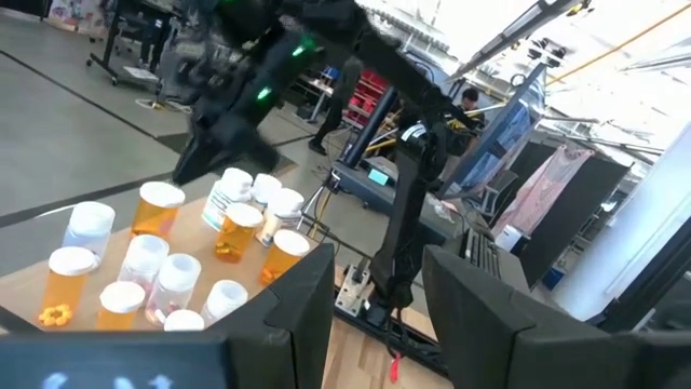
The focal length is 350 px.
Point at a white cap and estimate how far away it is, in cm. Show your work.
Position in the image: (123, 293)
Opposite edges: (122, 281), (122, 312)
Size in the image = 312 - 281 = 31 px
Actual size ~ 2.3 cm
Distance from the camera = focal length * actual size / size in the image = 350 * 2.3 / 31 = 26.0 cm
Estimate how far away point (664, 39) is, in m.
3.809
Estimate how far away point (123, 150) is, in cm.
261.4
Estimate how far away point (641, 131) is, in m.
4.301
